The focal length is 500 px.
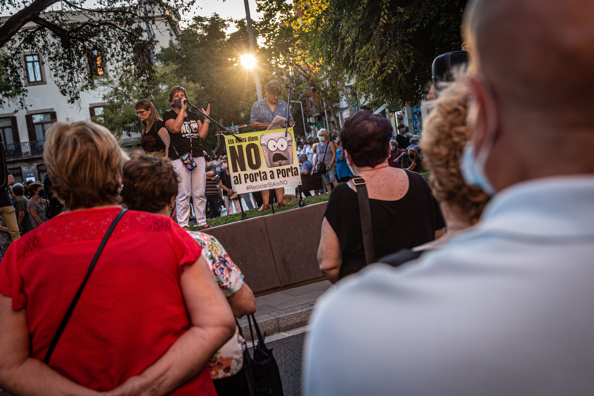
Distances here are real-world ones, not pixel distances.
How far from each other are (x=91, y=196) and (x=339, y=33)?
15.4 metres

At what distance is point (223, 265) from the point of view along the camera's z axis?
229 cm

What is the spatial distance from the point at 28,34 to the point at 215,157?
13823 millimetres

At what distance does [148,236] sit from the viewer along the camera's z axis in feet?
6.10

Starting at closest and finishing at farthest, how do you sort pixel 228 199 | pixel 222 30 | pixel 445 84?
1. pixel 445 84
2. pixel 228 199
3. pixel 222 30

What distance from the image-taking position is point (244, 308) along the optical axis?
2.31 meters

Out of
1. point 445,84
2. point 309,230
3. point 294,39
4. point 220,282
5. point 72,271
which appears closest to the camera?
point 445,84

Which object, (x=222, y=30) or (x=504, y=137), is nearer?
(x=504, y=137)

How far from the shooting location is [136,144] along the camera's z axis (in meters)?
40.9

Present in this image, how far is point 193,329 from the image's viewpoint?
1.86 meters

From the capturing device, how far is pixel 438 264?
23.9 inches

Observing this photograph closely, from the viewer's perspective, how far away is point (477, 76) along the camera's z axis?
28.8 inches

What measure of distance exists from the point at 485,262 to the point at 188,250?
148 centimetres

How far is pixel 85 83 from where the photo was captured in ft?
55.0

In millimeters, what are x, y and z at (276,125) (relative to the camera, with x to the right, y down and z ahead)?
(-350, -1238, 8555)

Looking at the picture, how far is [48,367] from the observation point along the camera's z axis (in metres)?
1.79

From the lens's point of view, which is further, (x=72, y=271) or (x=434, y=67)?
(x=434, y=67)

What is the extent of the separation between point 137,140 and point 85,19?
1165 cm

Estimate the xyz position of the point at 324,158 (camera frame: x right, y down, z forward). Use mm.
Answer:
(780, -1139, 14461)

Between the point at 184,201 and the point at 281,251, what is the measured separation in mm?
1695

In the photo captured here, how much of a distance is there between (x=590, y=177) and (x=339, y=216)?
2212 millimetres

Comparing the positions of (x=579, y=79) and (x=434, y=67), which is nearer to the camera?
(x=579, y=79)

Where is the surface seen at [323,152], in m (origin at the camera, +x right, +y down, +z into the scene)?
(0.77, -1.32, 14.45)
